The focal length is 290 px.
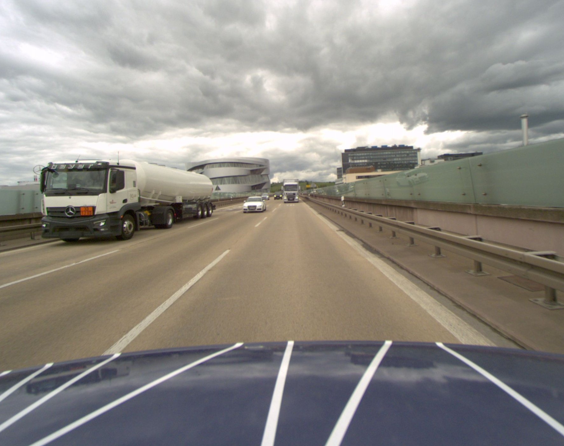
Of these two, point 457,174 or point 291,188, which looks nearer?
point 457,174

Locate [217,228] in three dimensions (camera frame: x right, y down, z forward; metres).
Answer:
(-3.36, 0.23, 15.35)

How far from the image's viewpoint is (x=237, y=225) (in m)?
16.4

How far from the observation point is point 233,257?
8.12 meters

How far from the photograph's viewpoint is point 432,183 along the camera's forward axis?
7.77m

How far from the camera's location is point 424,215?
8.54 metres

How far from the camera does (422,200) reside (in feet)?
28.1

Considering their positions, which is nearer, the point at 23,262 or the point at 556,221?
the point at 556,221

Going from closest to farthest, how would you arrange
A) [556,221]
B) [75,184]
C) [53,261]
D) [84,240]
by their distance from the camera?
1. [556,221]
2. [53,261]
3. [75,184]
4. [84,240]

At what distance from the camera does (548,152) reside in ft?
13.5

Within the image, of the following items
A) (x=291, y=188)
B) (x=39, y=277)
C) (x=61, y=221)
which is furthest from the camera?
(x=291, y=188)

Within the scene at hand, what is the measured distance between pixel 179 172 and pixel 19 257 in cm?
925

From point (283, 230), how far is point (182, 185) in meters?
7.33

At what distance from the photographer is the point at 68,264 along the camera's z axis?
7969 millimetres

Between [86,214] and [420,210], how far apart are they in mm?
10819

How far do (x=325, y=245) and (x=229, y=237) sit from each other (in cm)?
434

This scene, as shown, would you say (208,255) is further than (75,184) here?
No

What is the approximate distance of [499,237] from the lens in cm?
545

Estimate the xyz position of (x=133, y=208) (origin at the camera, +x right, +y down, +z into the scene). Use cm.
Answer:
(-584, -61, 1161)

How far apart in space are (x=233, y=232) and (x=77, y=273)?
22.8 feet

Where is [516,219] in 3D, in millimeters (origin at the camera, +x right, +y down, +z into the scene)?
(4002, -69, 4801)

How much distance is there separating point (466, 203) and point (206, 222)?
14.9m

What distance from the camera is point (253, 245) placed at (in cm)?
984
